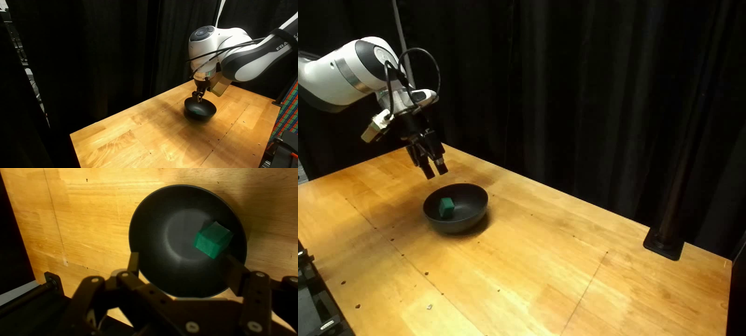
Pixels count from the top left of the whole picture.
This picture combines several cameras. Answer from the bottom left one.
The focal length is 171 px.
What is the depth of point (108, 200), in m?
0.362
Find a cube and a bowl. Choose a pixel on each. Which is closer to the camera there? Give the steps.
Cube: at (213, 240), depth ≈ 22.2 cm
Bowl: at (151, 228), depth ≈ 30.1 cm
Depths: 22.2 < 30.1
Closer to the camera: cube
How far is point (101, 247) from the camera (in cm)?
42.1
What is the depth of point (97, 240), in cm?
41.9
